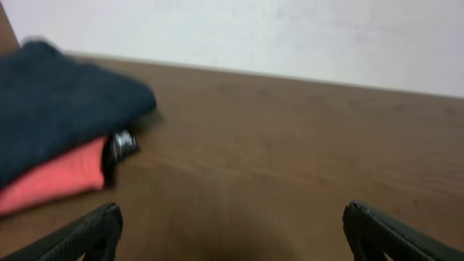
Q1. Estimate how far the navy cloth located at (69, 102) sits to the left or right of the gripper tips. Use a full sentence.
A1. Compared with the fingertips, the navy cloth located at (69, 102) sits off to the side by 190mm to the left.

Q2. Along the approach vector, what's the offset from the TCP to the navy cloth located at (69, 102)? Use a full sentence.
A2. The remaining forward travel before the fingers are even with the navy cloth located at (69, 102) is 187mm.

